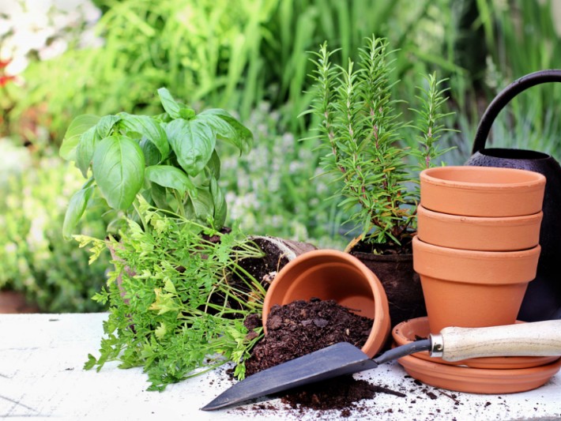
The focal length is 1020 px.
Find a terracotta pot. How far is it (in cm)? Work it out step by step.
Position in the image: (472, 284)
Edges: (422, 284), (528, 283)
Size in pixels = sqrt((528 - 422)^2 + (284 - 283)^2) = 106 px
Actual size ≈ 8.3 cm
Depth = focal length * actual size / size in pixels = 1020 * 8.3 / 106 = 79.9 cm
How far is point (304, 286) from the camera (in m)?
0.890
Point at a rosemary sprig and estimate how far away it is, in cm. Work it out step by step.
Position in the image: (373, 139)
Edges: (367, 39), (395, 243)
Size in pixels = sqrt((395 - 367)^2 + (243 - 39)^2) = 206 px
Actual size ≈ 17.9 cm
Depth = focal length * actual size / size in pixels = 1020 * 17.9 / 206 = 88.6 cm
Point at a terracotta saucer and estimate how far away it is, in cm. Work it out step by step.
Position in the image: (423, 330)
Edges: (392, 332), (558, 358)
Size in pixels = sqrt((558 - 392)^2 + (358 - 332)^2) = 168 px
Actual size ≈ 13.7 cm
Depth = focal length * actual size / size in pixels = 1020 * 13.7 / 168 = 83.2 cm
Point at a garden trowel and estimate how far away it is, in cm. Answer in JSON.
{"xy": [438, 347], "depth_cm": 76.5}
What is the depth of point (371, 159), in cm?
87.3
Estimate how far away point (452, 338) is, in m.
0.765
